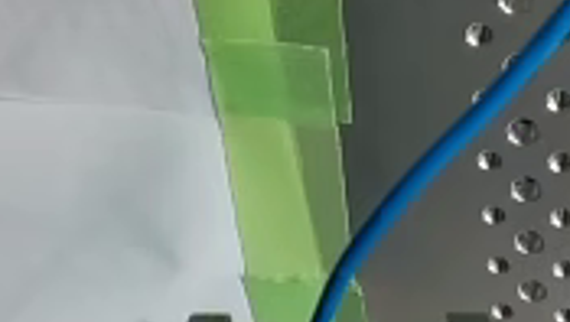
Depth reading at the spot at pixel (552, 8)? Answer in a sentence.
It's 24.8 centimeters away.
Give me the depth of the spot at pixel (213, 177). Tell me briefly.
32.1 centimeters.
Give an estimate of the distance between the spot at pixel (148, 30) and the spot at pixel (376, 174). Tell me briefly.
approx 8.0 centimeters
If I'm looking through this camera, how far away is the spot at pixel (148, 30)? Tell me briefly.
Depth: 29.7 centimeters.
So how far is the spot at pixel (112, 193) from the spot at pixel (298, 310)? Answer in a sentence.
I'd say 7.7 centimeters.
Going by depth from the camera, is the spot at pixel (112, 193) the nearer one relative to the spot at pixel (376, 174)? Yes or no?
no
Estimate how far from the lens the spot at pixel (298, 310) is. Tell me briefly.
Maybe 34.5 centimeters.
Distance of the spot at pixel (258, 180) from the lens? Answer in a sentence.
Its depth is about 31.5 centimeters.
